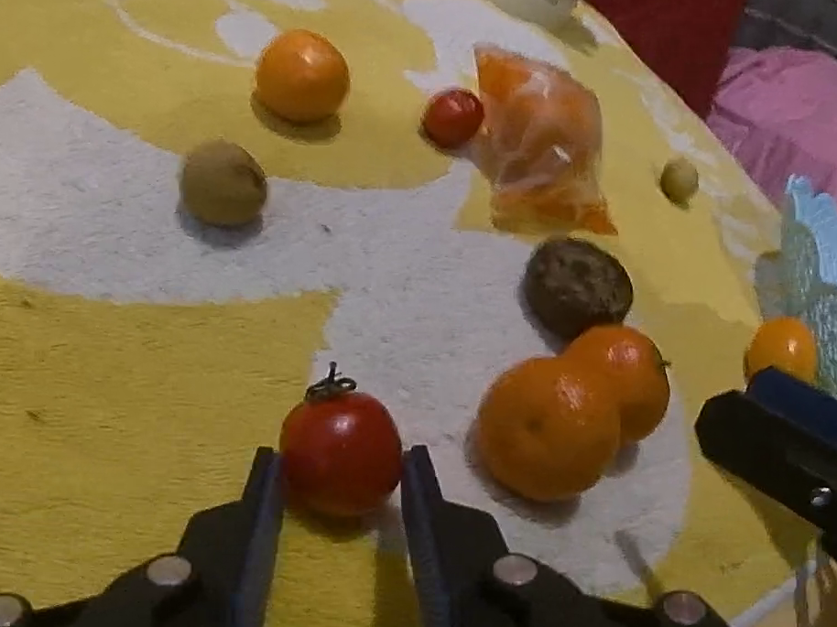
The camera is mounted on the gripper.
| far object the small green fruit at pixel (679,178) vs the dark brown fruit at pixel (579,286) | The small green fruit. |
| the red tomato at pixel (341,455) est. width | 3.0 centimeters. |
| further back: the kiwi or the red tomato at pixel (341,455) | The kiwi. |
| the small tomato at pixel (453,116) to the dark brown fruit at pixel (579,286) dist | 10.0 centimeters. |
